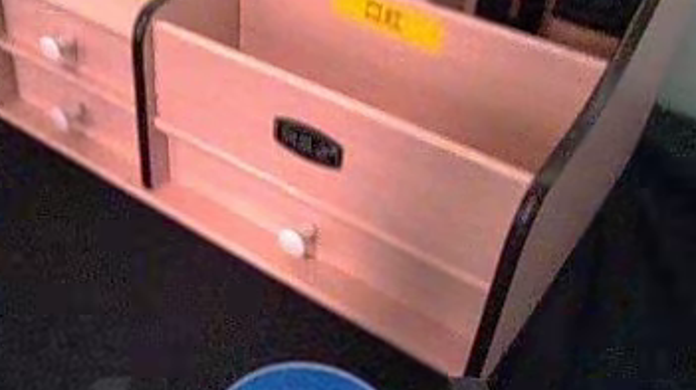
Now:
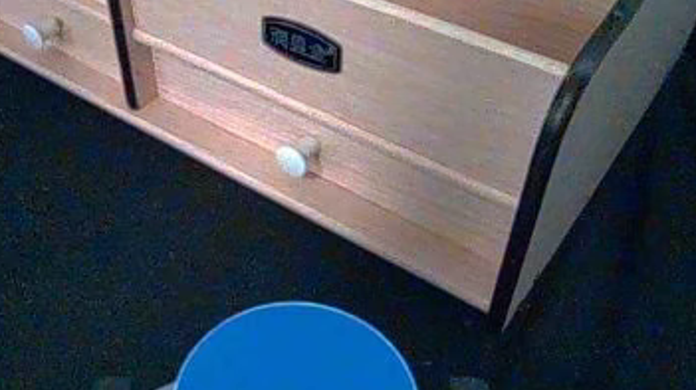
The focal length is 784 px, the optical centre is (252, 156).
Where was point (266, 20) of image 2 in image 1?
[277, 120]
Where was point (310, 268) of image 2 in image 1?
[304, 338]
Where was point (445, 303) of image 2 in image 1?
[424, 373]
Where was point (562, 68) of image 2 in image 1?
[528, 176]
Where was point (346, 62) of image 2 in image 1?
[346, 160]
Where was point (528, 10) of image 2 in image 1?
[499, 123]
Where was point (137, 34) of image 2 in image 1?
[158, 124]
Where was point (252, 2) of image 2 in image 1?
[265, 104]
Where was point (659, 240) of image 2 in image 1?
[607, 325]
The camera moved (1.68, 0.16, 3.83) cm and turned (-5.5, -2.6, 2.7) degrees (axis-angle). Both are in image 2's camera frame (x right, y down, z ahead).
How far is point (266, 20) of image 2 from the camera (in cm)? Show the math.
In image 1: (277, 120)
Lens distortion: small
With the camera's turn undone = (277, 120) rotated by (5.5, 2.6, -2.7) degrees = (310, 42)
Parallax in x = 310 - 266 = 44 px
Pixels from centre = 310 - 252 = 58 px
Depth = (focal length * move right - pixels from centre * move ahead) / parallax = (784 * 1.68 - 58 * 3.83) / 44 = (1317.12 - 222.14) / 44 = 1094.98 / 44 = 24.9 cm
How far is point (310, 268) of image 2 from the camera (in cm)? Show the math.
In image 1: (304, 338)
Lens distortion: small
With the camera's turn undone = (304, 338) rotated by (5.5, 2.6, -2.7) degrees = (345, 257)
Parallax in x = 345 - 310 = 35 px
Pixels from centre = 345 - 252 = 93 px
Depth = (focal length * move right - pixels from centre * move ahead) / parallax = (784 * 1.68 - 93 * 3.83) / 35 = (1317.12 - 356.19) / 35 = 960.93 / 35 = 27.5 cm
